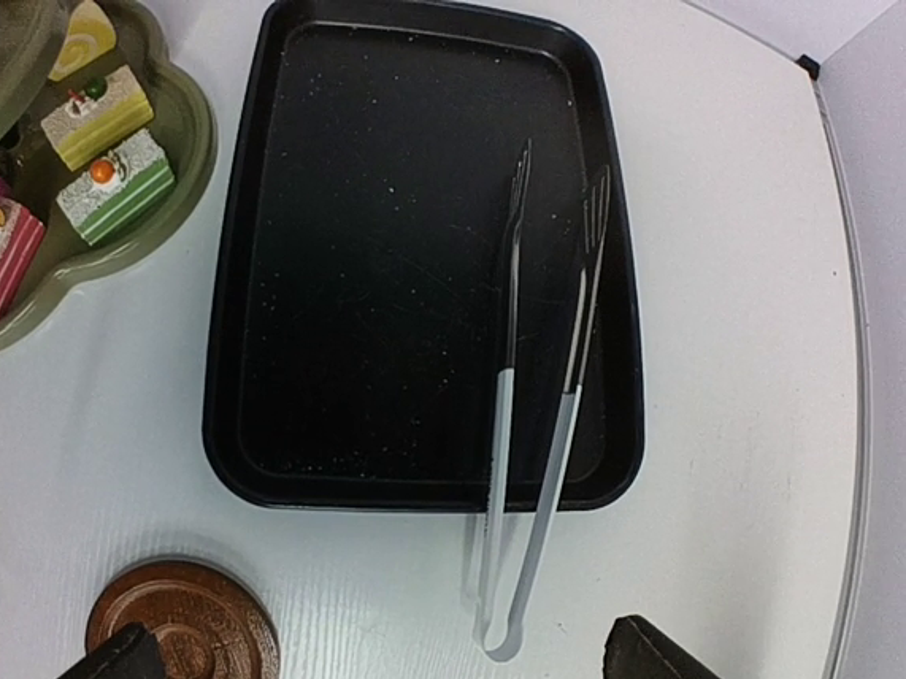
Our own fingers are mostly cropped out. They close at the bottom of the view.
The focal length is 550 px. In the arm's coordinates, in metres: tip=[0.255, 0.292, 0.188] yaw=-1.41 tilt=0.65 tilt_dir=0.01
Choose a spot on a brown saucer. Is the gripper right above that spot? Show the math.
Brown saucer: pixel (213, 630)
Going straight down, the gripper lands at: (345, 545)
Error right in the picture: about -0.071 m
Error up in the picture: about -0.047 m
Picture right, in the arm's axes = (cos(yaw), sin(yaw)) = (cos(-1.41), sin(-1.41)) = (0.160, -0.987)
Picture up, in the arm's axes = (-sin(yaw), cos(yaw)) = (0.987, 0.160)
Move = error right * picture right + error up * picture up = -0.071 * (0.160, -0.987) + (-0.047) * (0.987, 0.160) = (-0.058, 0.063) m
New position = tip + move = (0.255, 0.292) + (-0.058, 0.063) = (0.197, 0.355) m
Distance to move = sqrt((-0.058)^2 + 0.063^2) = 0.086 m
Lined up (within 0.02 m)? 0.086 >= 0.02, so no
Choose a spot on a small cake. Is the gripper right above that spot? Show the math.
Small cake: pixel (100, 115)
Going straight down, the gripper lands at: (345, 545)
Error right in the picture: about -0.149 m
Error up in the picture: about 0.242 m
Picture right, in the arm's axes = (cos(yaw), sin(yaw)) = (cos(-1.41), sin(-1.41)) = (0.160, -0.987)
Picture up, in the arm's axes = (-sin(yaw), cos(yaw)) = (0.987, 0.160)
Move = error right * picture right + error up * picture up = -0.149 * (0.160, -0.987) + 0.242 * (0.987, 0.160) = (0.215, 0.186) m
New position = tip + move = (0.255, 0.292) + (0.215, 0.186) = (0.470, 0.478) m
Distance to move = sqrt(0.215^2 + 0.186^2) = 0.284 m
Lined up (within 0.02 m)? 0.284 >= 0.02, so no
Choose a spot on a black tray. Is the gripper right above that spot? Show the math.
Black tray: pixel (392, 111)
Going straight down, the gripper lands at: (345, 545)
Error right in the picture: about 0.030 m
Error up in the picture: about 0.268 m
Picture right, in the arm's axes = (cos(yaw), sin(yaw)) = (cos(-1.41), sin(-1.41)) = (0.160, -0.987)
Picture up, in the arm's axes = (-sin(yaw), cos(yaw)) = (0.987, 0.160)
Move = error right * picture right + error up * picture up = 0.030 * (0.160, -0.987) + 0.268 * (0.987, 0.160) = (0.269, 0.013) m
New position = tip + move = (0.255, 0.292) + (0.269, 0.013) = (0.524, 0.305) m
Distance to move = sqrt(0.269^2 + 0.013^2) = 0.269 m
Lined up (within 0.02 m)? 0.269 >= 0.02, so no
